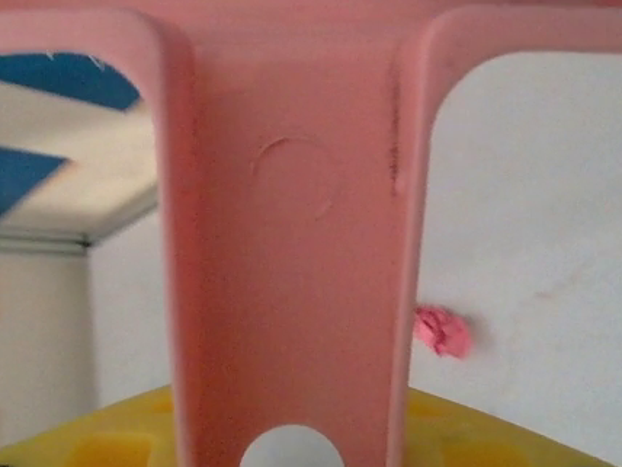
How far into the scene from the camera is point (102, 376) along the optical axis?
820 millimetres

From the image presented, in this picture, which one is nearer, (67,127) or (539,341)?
(539,341)

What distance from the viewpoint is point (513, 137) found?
1.431ft

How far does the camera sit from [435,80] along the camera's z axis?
0.05 metres

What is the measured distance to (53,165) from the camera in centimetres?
66.5

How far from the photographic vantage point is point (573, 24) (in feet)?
0.17

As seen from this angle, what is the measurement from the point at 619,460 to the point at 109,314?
65.8 cm

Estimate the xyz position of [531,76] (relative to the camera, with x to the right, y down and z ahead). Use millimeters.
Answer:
(166, -119, 429)

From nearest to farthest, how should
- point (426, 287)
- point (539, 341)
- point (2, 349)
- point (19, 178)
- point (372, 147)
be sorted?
point (372, 147)
point (539, 341)
point (426, 287)
point (19, 178)
point (2, 349)

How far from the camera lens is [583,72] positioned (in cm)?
40.5

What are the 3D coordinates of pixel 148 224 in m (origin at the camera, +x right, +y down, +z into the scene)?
(-0.220, -0.012, 0.769)

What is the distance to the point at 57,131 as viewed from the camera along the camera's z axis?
1.941 feet

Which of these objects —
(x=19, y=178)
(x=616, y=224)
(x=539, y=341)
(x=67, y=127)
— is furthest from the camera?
(x=19, y=178)

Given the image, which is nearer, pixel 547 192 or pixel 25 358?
pixel 547 192

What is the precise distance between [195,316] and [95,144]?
631mm

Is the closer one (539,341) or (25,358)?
(539,341)

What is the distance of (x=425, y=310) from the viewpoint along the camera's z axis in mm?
469

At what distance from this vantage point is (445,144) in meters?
0.47

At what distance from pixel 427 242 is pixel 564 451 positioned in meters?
0.41

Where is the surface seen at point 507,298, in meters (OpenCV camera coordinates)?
(0.146, 0.048, 0.433)

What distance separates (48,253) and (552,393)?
29.92 inches

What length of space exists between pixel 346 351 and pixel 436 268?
42.2 centimetres
